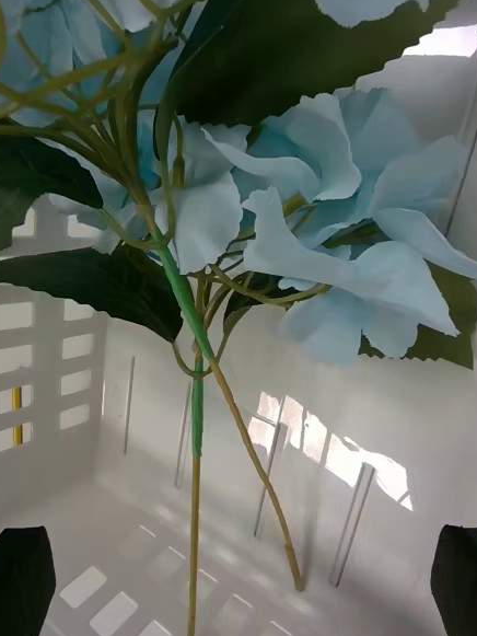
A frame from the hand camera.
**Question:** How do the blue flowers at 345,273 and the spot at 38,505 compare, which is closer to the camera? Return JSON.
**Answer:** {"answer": "blue flowers at 345,273"}

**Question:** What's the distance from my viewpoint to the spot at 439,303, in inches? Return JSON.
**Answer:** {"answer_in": 4.6}

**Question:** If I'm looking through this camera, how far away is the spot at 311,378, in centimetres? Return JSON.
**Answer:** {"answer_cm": 21.1}

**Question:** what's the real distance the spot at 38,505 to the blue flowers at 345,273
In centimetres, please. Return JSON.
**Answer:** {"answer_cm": 27.4}

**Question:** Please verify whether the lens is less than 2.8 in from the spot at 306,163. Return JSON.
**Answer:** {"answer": false}

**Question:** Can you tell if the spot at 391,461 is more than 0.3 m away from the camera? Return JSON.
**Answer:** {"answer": false}

